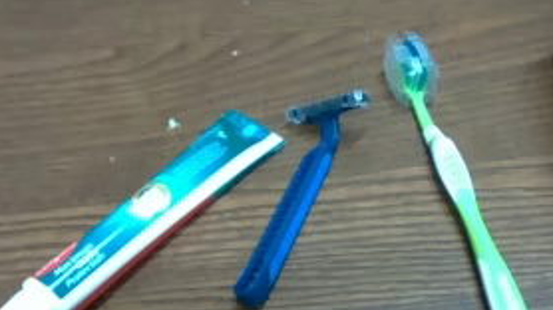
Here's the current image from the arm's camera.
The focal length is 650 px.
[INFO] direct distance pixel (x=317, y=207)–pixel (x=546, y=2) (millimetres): 211
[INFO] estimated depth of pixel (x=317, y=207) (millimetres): 288
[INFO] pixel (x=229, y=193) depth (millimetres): 301
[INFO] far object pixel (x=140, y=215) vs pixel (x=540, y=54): pixel (x=540, y=54)
